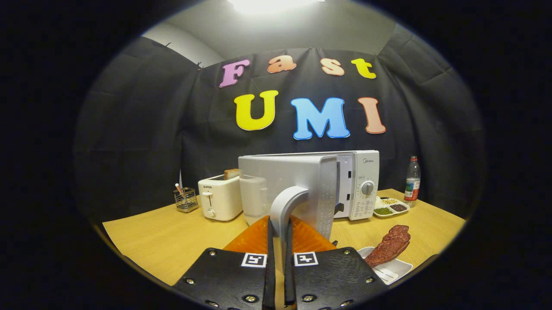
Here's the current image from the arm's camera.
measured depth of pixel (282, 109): 32.5 inches
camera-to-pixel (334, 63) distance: 31.3 inches
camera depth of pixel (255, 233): 3.7 inches
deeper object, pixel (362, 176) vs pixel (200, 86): pixel (200, 86)
